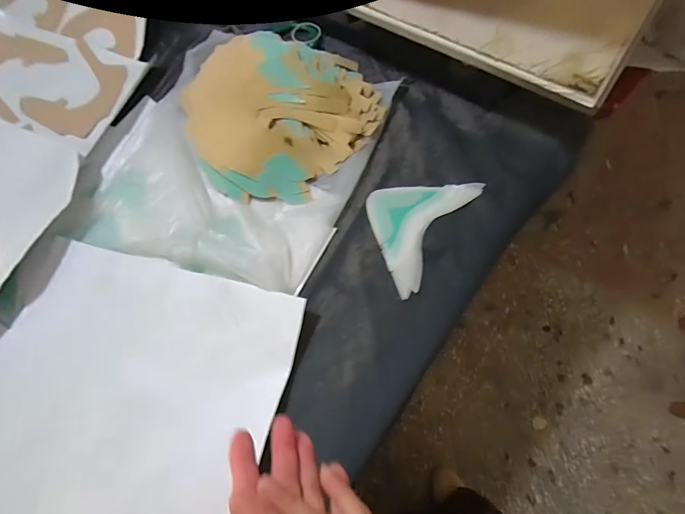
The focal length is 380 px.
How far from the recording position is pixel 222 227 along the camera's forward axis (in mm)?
529

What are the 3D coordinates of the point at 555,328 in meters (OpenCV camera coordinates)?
(0.685, 0.231, 1.217)

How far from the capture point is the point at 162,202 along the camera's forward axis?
0.561m

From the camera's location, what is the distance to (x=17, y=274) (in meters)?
0.503

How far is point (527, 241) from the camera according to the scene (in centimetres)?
131.5

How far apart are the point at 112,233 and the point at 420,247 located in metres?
0.436

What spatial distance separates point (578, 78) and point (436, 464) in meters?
1.028

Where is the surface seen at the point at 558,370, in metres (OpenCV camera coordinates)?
(0.668, 0.350, 1.171)

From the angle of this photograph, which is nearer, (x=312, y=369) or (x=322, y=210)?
(x=312, y=369)

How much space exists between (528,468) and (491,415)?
162mm

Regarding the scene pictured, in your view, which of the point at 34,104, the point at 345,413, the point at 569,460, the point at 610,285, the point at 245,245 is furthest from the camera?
the point at 610,285

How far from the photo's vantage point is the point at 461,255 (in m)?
0.506

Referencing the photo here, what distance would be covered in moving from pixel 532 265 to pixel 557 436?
0.531m

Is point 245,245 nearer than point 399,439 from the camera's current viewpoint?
Yes

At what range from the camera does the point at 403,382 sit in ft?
1.512

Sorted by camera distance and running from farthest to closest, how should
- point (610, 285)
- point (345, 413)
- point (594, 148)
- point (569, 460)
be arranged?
point (594, 148)
point (610, 285)
point (569, 460)
point (345, 413)

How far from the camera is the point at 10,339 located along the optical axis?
490 mm

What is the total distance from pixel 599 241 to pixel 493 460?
0.815 metres

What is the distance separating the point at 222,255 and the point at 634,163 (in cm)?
158.6

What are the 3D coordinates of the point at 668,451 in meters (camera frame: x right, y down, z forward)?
(0.923, 0.549, 1.071)

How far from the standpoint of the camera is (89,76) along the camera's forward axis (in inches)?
25.72

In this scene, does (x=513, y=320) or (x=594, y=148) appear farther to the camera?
(x=594, y=148)

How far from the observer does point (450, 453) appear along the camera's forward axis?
109.6 cm
